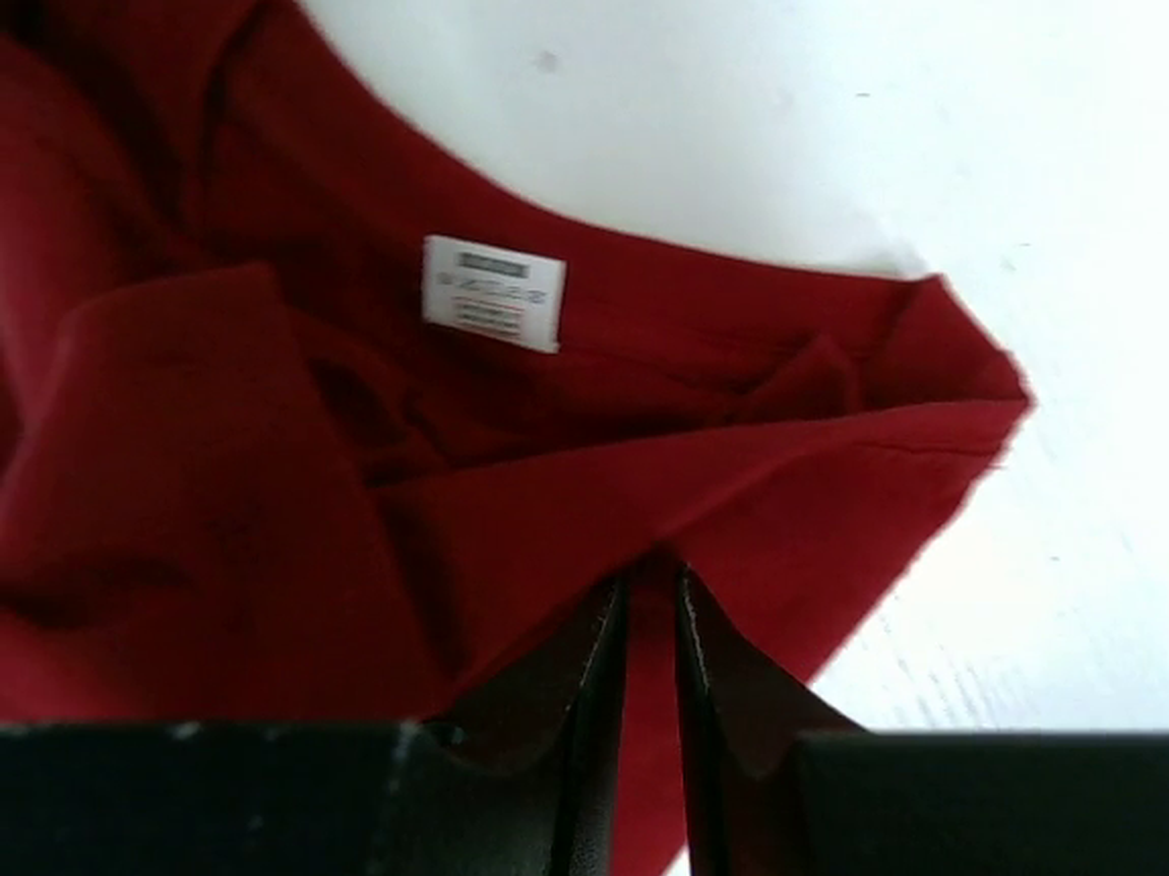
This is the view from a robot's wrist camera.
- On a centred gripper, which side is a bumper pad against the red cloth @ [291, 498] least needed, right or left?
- right
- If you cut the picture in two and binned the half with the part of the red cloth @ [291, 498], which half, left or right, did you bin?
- left
